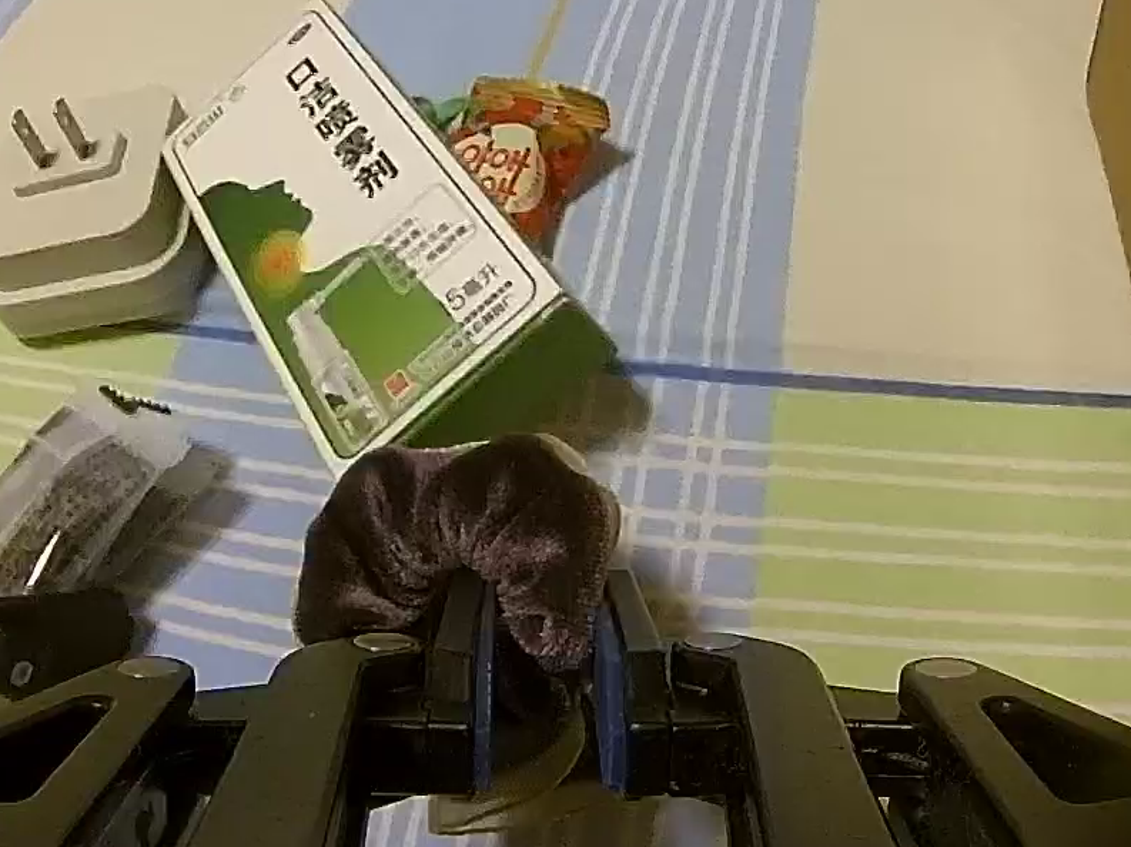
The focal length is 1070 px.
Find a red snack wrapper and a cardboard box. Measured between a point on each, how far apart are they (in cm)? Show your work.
Red snack wrapper: pixel (522, 134), depth ≈ 24.9 cm
Cardboard box: pixel (402, 314), depth ≈ 19.9 cm
Offset across the image ≈ 4.9 cm
Depth offset = 24.9 - 19.9 = 5.0 cm
Straight-line distance = √(offset across the image² + depth offset²) = √(4.9² + 5.0²) = 7.0 cm
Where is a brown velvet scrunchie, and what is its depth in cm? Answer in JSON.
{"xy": [514, 508], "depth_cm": 13.8}
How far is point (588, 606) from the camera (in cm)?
12.7
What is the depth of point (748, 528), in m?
0.202
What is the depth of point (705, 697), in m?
0.094
